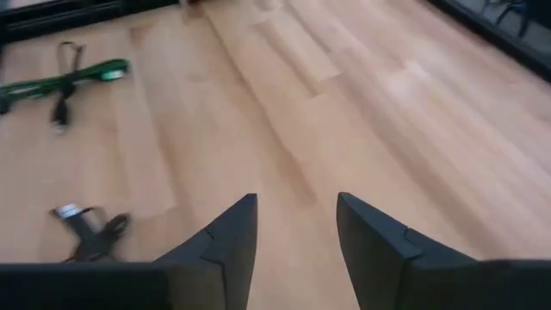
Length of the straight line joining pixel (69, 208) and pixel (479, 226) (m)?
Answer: 0.431 m.
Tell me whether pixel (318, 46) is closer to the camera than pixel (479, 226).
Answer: Nope.
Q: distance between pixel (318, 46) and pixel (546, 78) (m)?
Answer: 0.326 m.
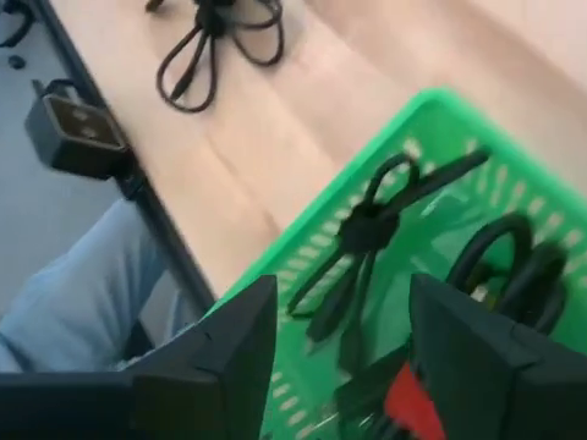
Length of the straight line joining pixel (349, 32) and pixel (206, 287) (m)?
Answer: 0.164 m.
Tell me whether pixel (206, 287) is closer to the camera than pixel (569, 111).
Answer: Nope.
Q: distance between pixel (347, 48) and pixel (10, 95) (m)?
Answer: 2.488 m.
